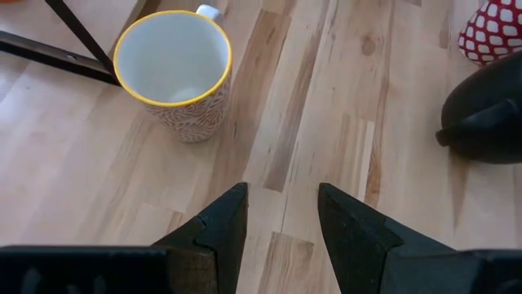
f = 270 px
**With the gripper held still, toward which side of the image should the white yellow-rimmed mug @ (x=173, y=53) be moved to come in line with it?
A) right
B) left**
A

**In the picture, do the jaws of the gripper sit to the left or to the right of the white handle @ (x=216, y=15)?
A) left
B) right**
B

